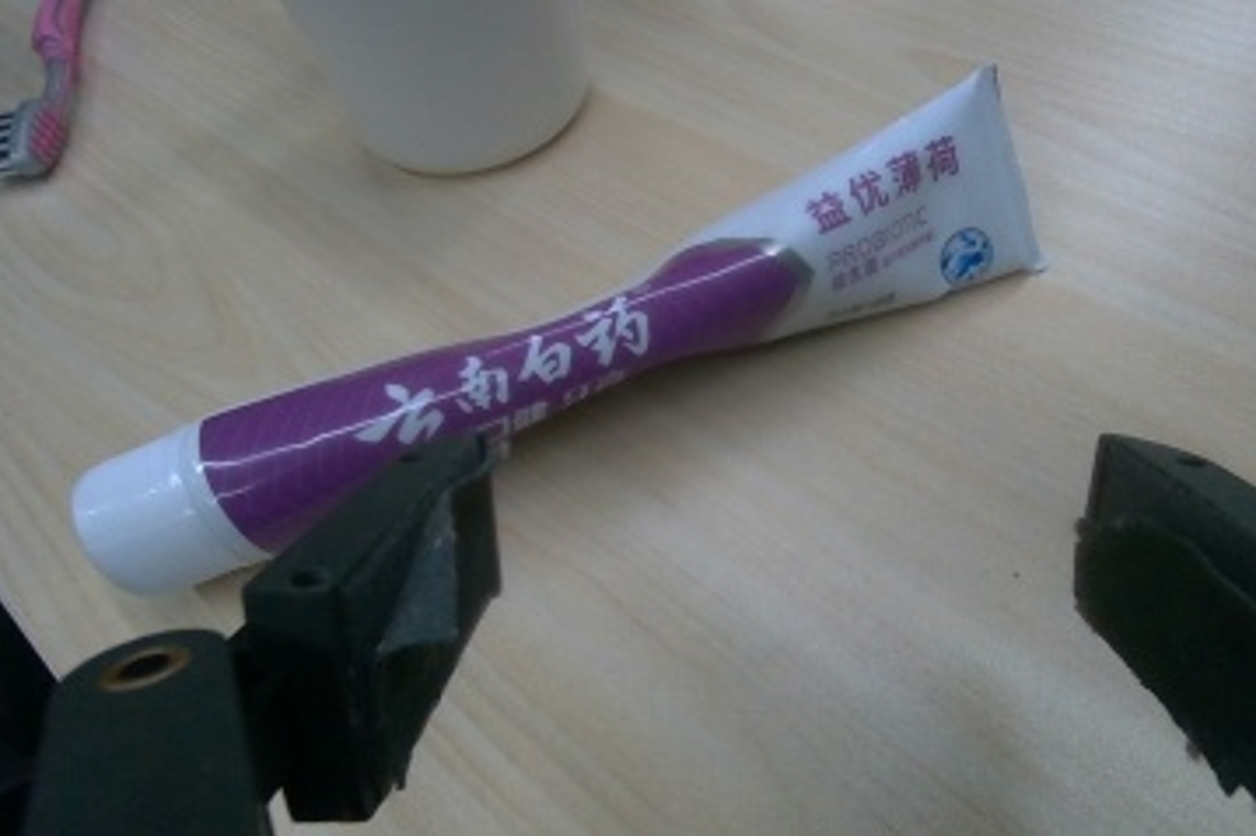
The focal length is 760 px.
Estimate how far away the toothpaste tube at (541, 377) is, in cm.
14.6
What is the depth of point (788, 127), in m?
0.213
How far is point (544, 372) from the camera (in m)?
0.137
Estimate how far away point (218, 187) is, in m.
0.217
